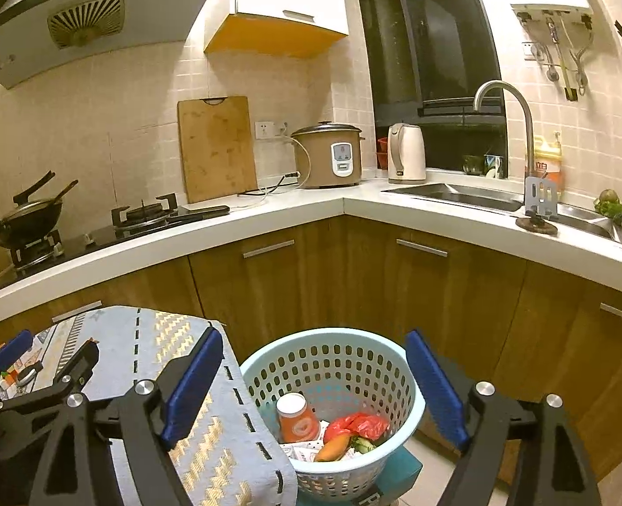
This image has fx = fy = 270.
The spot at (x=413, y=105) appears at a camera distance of 111.3 cm.
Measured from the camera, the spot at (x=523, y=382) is 41.1 cm away.
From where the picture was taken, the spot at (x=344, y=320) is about 91.2 cm away.
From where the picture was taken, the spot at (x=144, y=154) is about 89.6 cm away.
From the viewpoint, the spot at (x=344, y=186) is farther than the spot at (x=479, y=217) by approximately 54.0 cm.
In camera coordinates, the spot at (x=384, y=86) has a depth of 124.7 cm.
